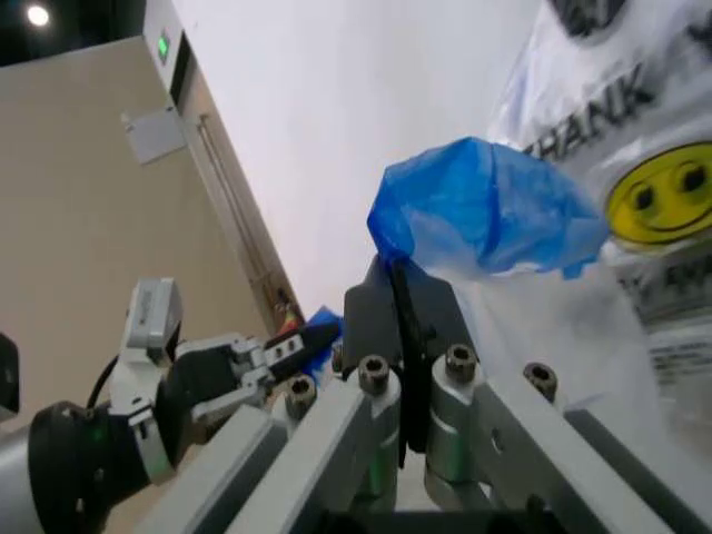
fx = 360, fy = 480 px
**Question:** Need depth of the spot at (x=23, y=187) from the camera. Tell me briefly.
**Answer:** The depth of the spot at (x=23, y=187) is 163 cm.

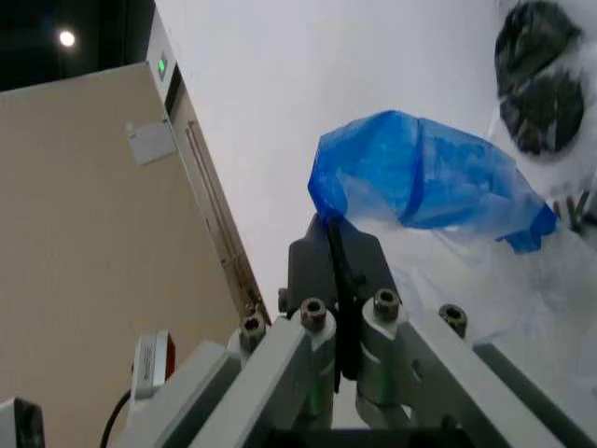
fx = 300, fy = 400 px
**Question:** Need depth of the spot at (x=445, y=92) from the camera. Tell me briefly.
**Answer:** The depth of the spot at (x=445, y=92) is 41 cm.

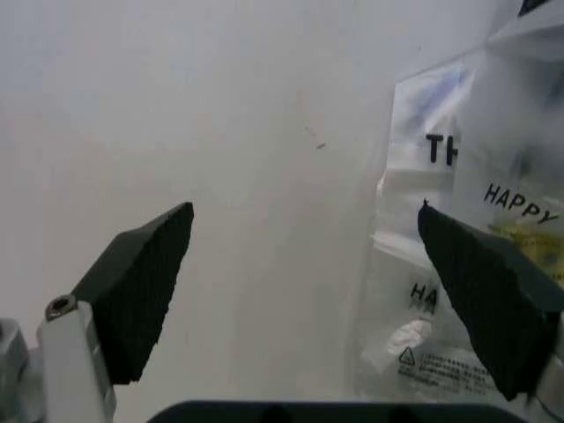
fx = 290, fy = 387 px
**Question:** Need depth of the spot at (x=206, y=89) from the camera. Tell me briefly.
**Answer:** The depth of the spot at (x=206, y=89) is 36 cm.

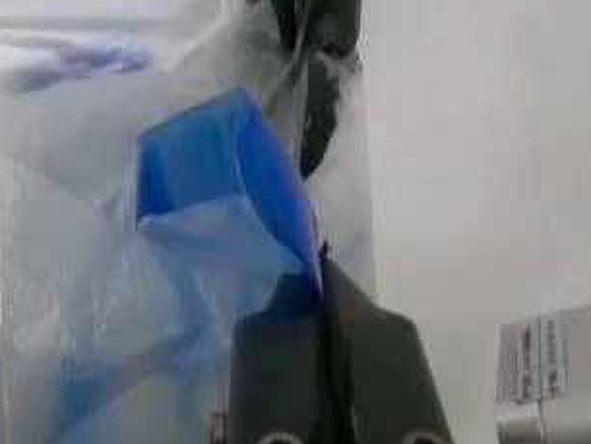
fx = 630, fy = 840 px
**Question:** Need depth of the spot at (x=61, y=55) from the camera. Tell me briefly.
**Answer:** The depth of the spot at (x=61, y=55) is 31 cm.

